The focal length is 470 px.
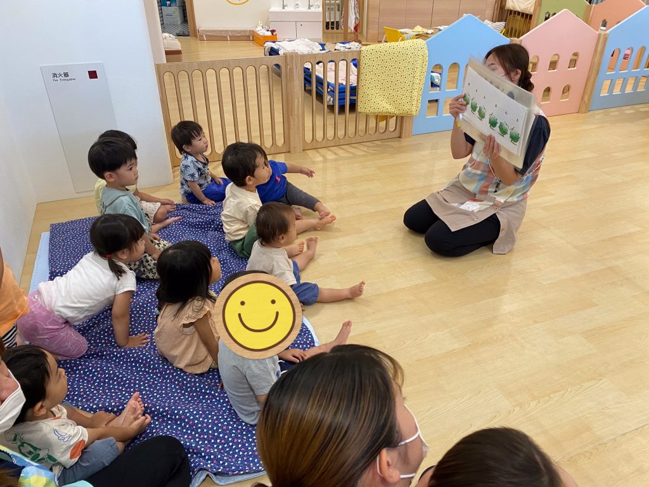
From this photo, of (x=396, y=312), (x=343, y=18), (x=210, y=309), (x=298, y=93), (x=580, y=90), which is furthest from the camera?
(x=343, y=18)

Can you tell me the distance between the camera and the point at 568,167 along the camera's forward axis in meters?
3.36

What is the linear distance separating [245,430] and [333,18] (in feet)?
25.0

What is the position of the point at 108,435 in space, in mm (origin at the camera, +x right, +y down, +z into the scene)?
(-646, 574, 1413)

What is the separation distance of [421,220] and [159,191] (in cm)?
173

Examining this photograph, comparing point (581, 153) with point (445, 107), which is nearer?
point (581, 153)

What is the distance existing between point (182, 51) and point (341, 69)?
3.06 m

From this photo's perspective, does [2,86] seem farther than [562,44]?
No

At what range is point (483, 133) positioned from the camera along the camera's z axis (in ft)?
7.47

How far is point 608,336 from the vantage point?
1953 millimetres

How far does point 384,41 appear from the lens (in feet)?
20.1

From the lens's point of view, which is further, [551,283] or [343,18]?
[343,18]

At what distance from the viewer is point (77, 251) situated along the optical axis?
2457mm

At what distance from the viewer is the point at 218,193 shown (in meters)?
2.97

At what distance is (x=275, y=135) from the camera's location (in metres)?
3.54

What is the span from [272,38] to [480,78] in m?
5.54

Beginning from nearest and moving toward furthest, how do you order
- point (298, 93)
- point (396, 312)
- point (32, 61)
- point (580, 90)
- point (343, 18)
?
point (396, 312) < point (32, 61) < point (298, 93) < point (580, 90) < point (343, 18)

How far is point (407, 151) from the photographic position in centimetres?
366

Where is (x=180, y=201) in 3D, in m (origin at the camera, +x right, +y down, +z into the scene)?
(-0.92, -0.27, 3.02)

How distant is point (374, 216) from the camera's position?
9.21ft

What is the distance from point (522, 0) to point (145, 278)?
6.75 m

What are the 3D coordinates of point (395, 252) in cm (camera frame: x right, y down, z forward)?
(38, 5, 251)

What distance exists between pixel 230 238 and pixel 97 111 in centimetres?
120
